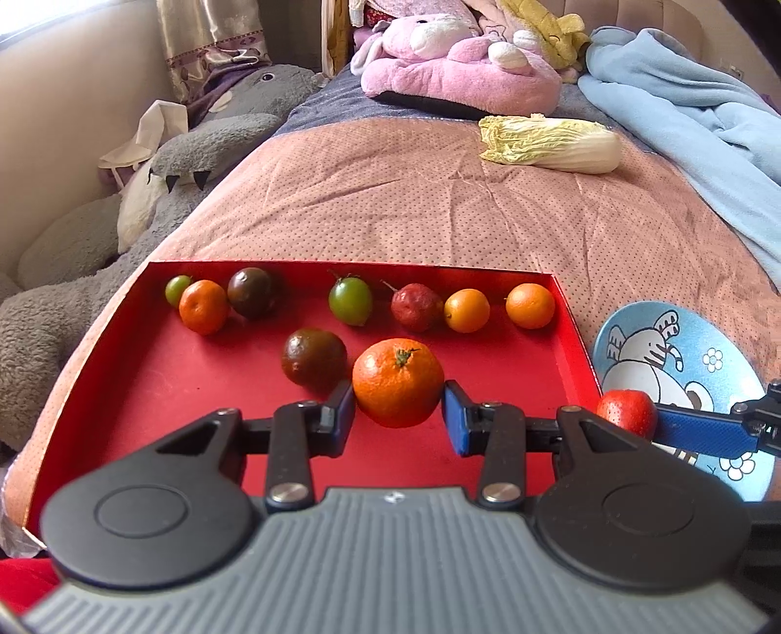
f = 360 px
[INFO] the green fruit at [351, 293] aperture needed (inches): 1.2
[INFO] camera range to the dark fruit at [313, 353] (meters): 0.204
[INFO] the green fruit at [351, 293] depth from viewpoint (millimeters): 248
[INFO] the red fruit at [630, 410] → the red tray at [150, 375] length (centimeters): 28.8
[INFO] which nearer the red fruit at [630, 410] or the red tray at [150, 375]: red fruit
